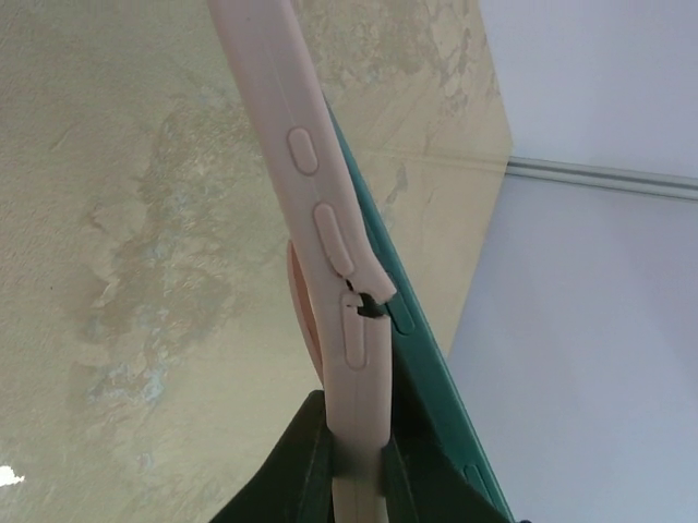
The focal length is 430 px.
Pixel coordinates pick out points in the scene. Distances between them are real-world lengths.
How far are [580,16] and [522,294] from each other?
45.2cm

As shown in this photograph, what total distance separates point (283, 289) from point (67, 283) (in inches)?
5.51

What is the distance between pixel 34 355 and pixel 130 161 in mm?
87

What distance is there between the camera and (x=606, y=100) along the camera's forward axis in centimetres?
55.7

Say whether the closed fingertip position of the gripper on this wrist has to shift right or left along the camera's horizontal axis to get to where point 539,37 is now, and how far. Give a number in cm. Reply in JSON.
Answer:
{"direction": "right", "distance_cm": 21.7}

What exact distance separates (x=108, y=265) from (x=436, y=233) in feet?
1.331

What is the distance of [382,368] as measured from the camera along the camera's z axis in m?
0.070

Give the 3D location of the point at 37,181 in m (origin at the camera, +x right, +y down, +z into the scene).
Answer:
(-0.114, -0.030, 0.154)

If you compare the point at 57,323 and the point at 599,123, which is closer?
the point at 57,323

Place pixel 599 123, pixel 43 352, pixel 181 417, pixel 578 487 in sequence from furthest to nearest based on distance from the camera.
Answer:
pixel 578 487 > pixel 599 123 > pixel 181 417 > pixel 43 352

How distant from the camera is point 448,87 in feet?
1.481

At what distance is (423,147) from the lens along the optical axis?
0.432 meters

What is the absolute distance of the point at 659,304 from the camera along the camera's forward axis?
66.9cm

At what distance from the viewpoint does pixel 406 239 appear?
45.0 centimetres

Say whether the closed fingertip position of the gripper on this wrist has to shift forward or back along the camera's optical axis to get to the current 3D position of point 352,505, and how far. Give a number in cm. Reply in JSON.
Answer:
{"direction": "back", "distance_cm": 2.0}

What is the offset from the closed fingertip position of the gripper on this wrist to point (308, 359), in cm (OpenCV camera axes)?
(-3.5, 4.4, 24.8)

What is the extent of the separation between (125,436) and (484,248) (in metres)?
0.704

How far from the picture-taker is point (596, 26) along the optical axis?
446 mm

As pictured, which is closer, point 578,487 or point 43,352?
point 43,352

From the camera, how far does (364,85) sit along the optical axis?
318 millimetres

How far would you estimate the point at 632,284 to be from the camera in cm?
69.0

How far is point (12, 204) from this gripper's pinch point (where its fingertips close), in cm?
14.3

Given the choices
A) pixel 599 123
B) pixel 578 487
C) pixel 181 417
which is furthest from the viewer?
pixel 578 487

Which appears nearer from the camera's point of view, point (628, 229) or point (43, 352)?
point (43, 352)

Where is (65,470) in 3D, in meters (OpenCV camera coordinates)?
(-0.129, 0.094, 0.190)

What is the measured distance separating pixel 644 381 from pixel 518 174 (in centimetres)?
40.5

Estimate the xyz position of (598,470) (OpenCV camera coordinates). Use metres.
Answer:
(0.388, 0.325, 0.660)
